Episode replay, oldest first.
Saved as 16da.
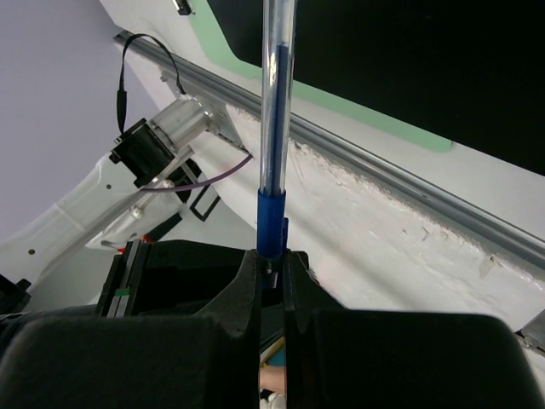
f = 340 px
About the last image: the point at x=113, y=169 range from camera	0.465 m.
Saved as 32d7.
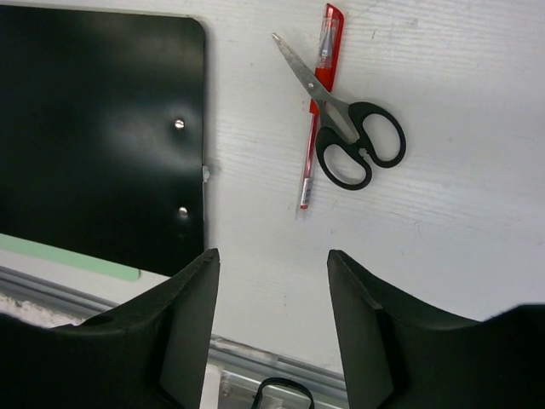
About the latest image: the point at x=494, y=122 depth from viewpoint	0.207 m.
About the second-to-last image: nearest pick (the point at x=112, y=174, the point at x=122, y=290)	The point at x=122, y=290.
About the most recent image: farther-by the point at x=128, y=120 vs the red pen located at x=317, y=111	0.042 m.
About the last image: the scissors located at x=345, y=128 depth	0.225 m.
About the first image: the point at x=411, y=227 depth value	0.318 m.
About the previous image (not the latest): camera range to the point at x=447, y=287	0.349 m.
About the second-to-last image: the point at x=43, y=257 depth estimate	0.417 m.
